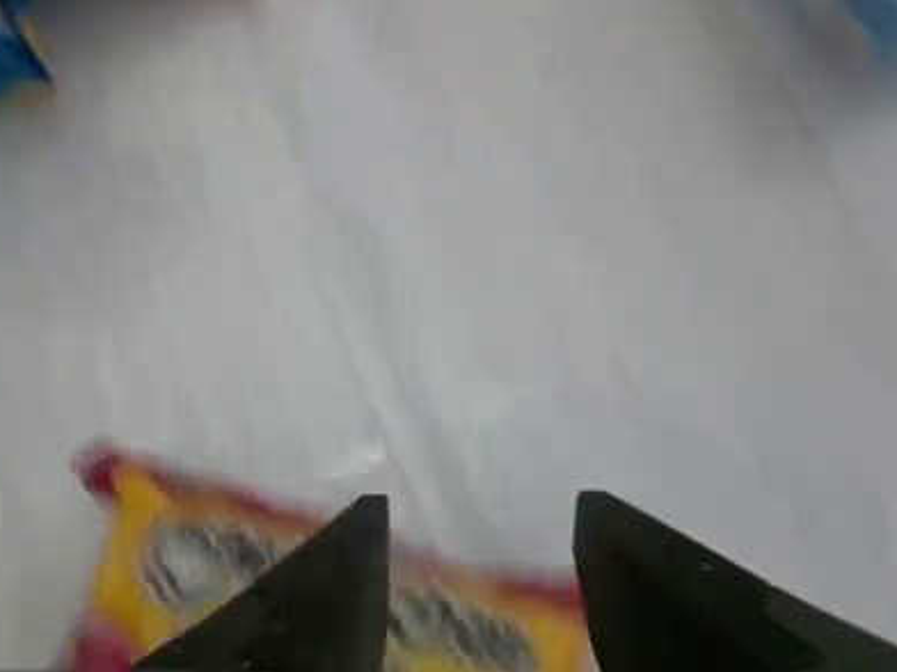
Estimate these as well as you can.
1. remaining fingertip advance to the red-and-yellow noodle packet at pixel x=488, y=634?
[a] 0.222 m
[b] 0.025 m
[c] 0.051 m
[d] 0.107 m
c
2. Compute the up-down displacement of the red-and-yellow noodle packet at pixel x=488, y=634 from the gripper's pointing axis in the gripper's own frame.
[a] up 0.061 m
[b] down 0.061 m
b
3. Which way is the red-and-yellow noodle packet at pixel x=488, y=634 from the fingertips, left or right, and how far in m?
Right 0.009 m
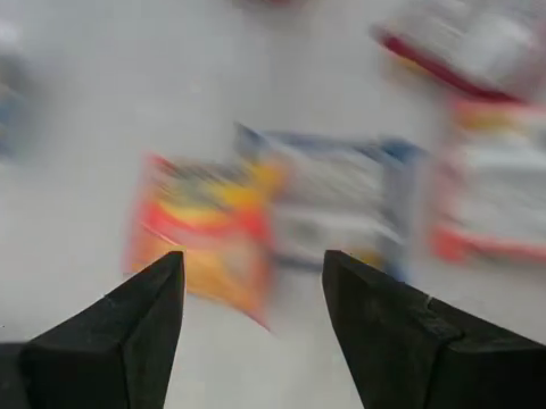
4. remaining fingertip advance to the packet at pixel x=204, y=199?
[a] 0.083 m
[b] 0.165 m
b
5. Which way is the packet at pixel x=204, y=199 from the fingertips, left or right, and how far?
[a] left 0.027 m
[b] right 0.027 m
a
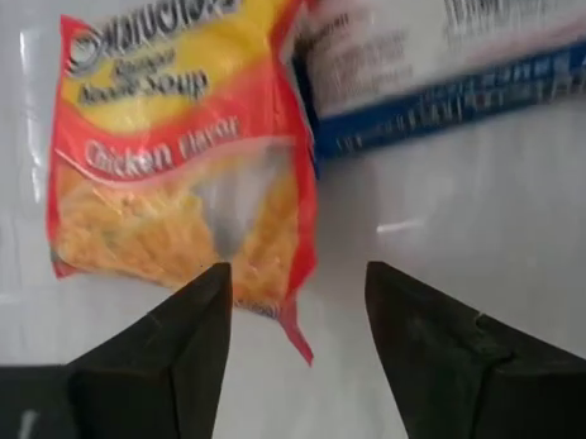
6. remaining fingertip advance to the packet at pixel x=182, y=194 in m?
0.027 m
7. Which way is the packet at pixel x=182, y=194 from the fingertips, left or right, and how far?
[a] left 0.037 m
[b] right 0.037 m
a
